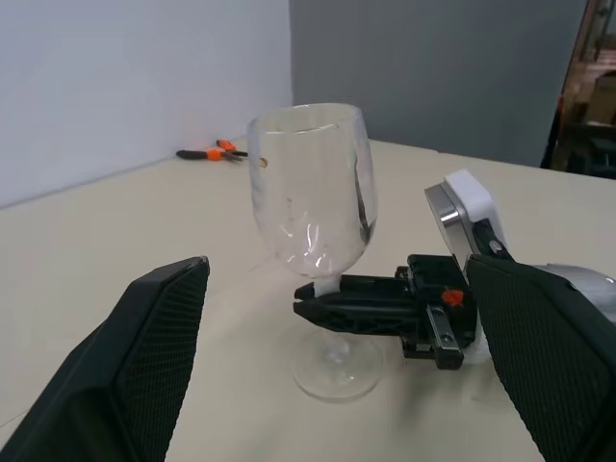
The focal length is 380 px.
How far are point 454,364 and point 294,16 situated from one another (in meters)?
0.856

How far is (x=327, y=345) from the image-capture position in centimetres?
29.2

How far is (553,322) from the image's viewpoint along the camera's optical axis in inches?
2.70

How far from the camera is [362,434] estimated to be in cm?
23.0

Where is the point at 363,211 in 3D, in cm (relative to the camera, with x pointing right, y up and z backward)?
(2.9, 1.1, -20.2)

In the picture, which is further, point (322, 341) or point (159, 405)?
point (322, 341)

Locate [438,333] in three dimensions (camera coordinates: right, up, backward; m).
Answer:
(0.068, -0.053, -0.198)

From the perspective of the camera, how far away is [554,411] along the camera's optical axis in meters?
0.068

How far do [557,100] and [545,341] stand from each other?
0.819 m

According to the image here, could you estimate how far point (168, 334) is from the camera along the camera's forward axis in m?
0.074

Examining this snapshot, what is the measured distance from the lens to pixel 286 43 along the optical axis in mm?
855

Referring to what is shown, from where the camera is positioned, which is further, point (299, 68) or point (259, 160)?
point (299, 68)

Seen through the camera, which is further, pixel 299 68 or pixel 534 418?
pixel 299 68

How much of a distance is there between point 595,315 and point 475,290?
3.3cm

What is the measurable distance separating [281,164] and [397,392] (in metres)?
0.174

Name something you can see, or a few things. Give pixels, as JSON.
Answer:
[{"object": "wine glass", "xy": [310, 188]}]

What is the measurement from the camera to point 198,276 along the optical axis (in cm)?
9.5

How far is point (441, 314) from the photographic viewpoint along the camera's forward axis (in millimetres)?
213
